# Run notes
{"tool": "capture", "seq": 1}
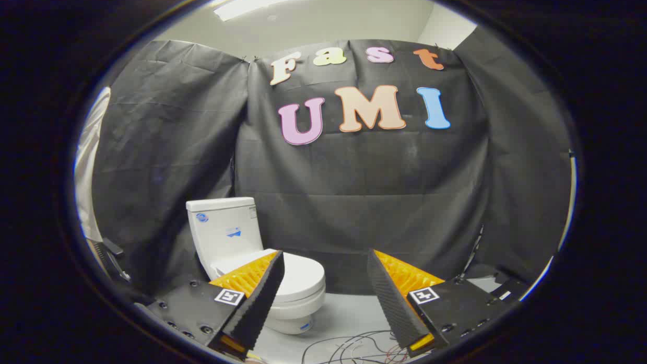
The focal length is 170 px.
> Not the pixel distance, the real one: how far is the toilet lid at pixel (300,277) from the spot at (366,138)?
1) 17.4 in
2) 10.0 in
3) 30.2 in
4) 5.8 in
3
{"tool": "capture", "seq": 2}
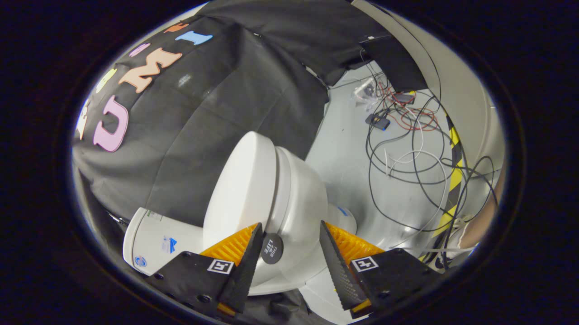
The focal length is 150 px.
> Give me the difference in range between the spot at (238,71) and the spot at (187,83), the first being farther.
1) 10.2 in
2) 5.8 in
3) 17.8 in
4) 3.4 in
2
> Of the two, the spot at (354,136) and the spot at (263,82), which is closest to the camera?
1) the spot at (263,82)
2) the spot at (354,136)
2
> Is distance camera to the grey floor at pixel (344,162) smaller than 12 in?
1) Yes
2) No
2
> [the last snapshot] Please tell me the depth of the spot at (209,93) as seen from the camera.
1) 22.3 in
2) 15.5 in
1
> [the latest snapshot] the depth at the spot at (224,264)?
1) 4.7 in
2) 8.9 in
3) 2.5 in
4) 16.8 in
3
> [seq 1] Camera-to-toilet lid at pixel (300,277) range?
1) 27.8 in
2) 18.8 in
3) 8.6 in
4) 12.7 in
2
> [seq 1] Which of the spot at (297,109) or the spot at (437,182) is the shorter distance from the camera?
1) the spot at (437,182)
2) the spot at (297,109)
1
